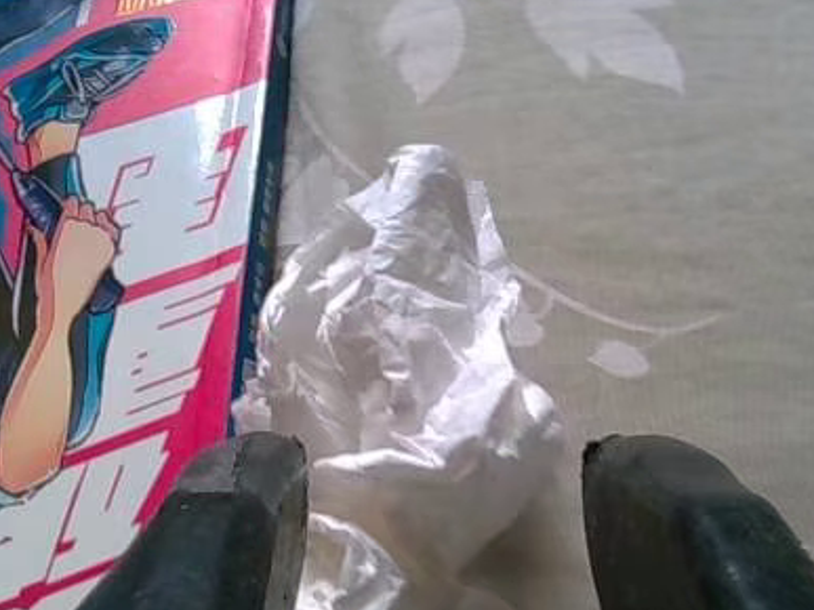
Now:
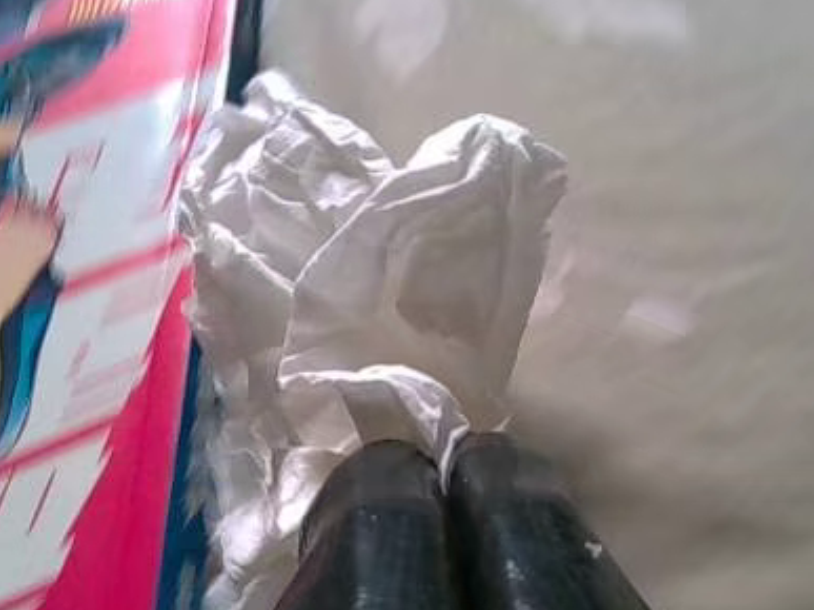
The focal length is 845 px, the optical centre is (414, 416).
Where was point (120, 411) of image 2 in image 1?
[177, 412]
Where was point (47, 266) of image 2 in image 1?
[108, 270]
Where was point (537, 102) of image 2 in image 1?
[539, 136]
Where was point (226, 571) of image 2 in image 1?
hidden
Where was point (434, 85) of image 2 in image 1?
[449, 110]
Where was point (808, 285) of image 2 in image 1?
[751, 334]
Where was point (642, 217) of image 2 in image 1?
[620, 259]
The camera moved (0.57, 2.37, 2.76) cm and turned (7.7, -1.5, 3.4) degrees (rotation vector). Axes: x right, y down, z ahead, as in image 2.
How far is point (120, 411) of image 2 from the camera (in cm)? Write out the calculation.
Same point in image 1: (177, 412)
Lens distortion: small
Corrected for the turn = (177, 412) rotated by (-7.7, 1.5, -3.4) degrees = (202, 539)
Parallax in y = 539 - 411 = 128 px
Pixels from centre = 539 - 416 = 123 px
Depth = (focal length × move down - pixels from centre × move ahead) / parallax = (845 × 2.37 - 123 × 2.76) / 128 = (2002.65 - 339.48) / 128 = 1663.17 / 128 = 13.0 cm
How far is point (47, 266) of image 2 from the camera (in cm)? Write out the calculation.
Same point in image 1: (108, 270)
Lens distortion: small
Corrected for the turn = (108, 270) rotated by (-7.7, 1.5, -3.4) degrees = (132, 403)
Parallax in y = 403 - 266 = 137 px
Pixels from centre = 403 - 416 = -13 px
Depth = (focal length × move down - pixels from centre × move ahead) / parallax = (845 × 2.37 - (-13) × 2.76) / 137 = (2002.65 - (-35.88)) / 137 = 2038.53 / 137 = 14.9 cm
